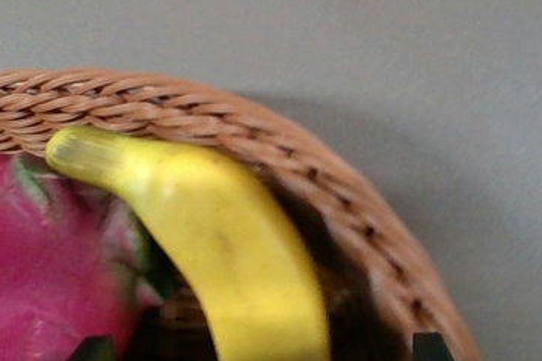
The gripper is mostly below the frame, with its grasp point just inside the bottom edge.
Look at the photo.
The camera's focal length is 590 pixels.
**how much do i slide the jaws over and up or down so they're lined up on the banana near x=246, y=302
Give it in cm. Answer in a sentence.**
0.6 cm left and 0.9 cm up should do it.

**how to center the jaws on the basket near x=314, y=191? left or right, up or down, how much
Give it in cm. Tell me briefly.**
1.5 cm right and 4.3 cm up.

**How far forward is the banana near x=246, y=302, measured from the fingertips along where the gripper points in cm? Tell me briefly.**
1.3 cm from the fingertips.

